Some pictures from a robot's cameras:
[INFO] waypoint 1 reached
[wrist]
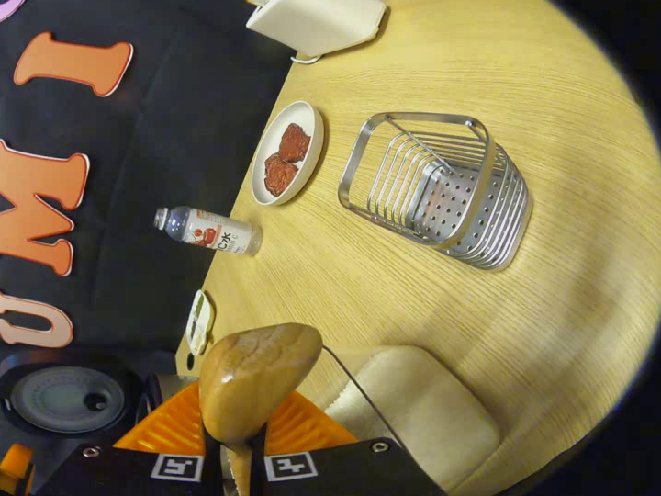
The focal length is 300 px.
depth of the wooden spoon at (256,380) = 3.0 inches.
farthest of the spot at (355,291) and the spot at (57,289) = The spot at (57,289).
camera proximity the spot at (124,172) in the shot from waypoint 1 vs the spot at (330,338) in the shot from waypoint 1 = The spot at (330,338) in the shot from waypoint 1.
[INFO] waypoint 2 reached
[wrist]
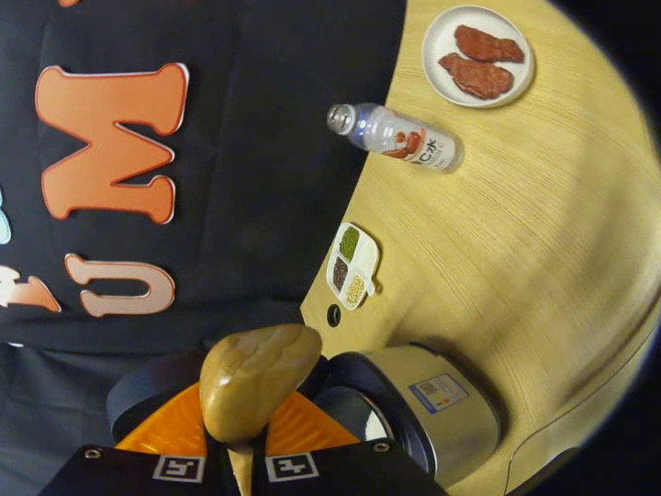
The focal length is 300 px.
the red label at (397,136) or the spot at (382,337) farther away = The spot at (382,337).
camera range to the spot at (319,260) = 30.4 inches.
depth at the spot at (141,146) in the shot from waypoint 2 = 16.1 inches.
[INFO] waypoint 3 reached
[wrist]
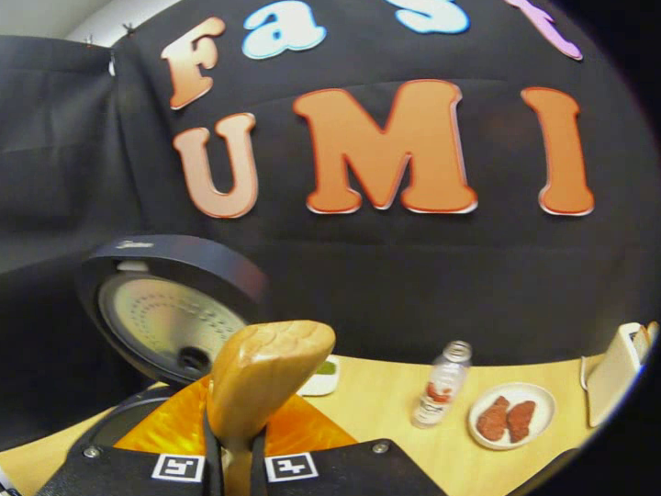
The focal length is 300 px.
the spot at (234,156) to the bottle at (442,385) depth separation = 10.8 inches.
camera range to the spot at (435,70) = 18.9 inches.
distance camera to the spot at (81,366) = 28.2 inches.
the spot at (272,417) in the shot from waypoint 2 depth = 3.8 inches.
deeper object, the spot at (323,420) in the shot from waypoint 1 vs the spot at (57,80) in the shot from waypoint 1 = The spot at (57,80) in the shot from waypoint 1.
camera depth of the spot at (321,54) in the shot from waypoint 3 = 21.2 inches.
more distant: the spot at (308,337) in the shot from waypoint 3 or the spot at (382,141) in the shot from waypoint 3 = The spot at (382,141) in the shot from waypoint 3.
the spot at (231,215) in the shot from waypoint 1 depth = 27.5 inches.
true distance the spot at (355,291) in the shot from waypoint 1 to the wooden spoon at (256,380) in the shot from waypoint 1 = 9.5 inches.
